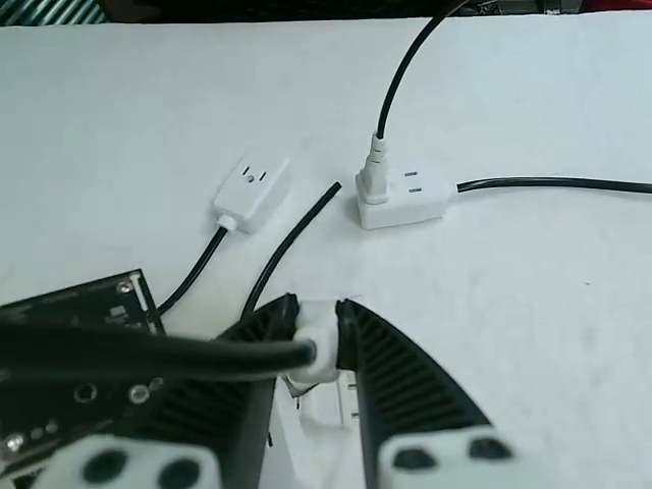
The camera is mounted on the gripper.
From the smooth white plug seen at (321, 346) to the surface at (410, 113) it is 23.5 cm.
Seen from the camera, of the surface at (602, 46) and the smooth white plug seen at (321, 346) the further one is the surface at (602, 46).
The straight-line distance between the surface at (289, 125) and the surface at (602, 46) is 23.8 cm.
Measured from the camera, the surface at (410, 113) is 31.7 cm away.
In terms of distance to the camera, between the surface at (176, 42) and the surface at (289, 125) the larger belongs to the surface at (176, 42).
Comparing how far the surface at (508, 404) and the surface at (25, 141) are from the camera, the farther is the surface at (25, 141).
